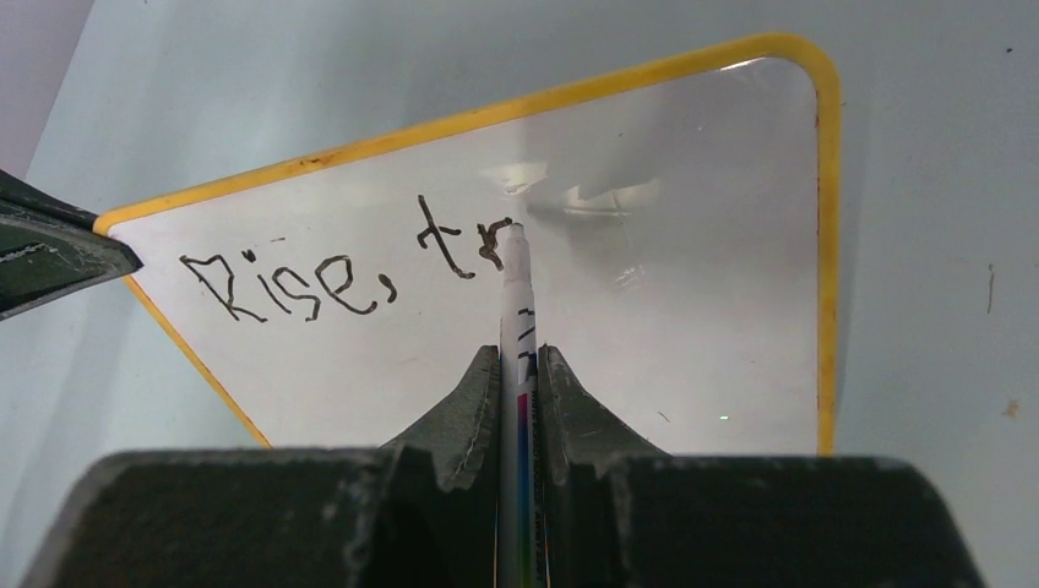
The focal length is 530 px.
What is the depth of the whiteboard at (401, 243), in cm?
21.2
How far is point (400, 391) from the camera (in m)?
0.252
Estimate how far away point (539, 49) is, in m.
0.380
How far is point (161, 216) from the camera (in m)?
0.220
